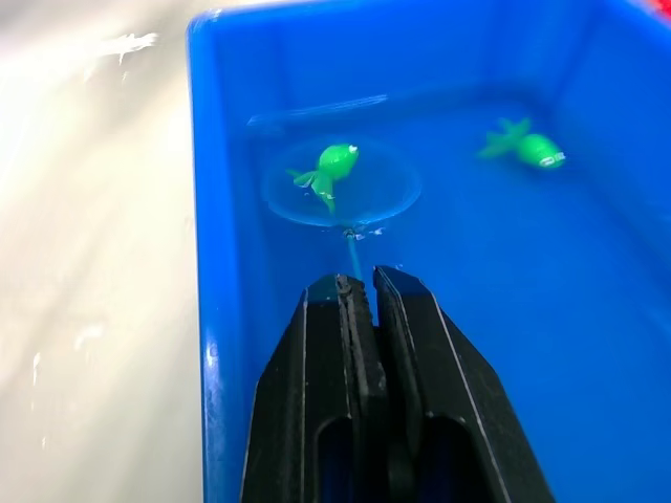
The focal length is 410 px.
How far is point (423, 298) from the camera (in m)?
0.07
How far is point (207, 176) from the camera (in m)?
0.13
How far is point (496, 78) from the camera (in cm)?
23.1
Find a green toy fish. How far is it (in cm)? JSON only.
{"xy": [535, 149], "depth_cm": 20.0}
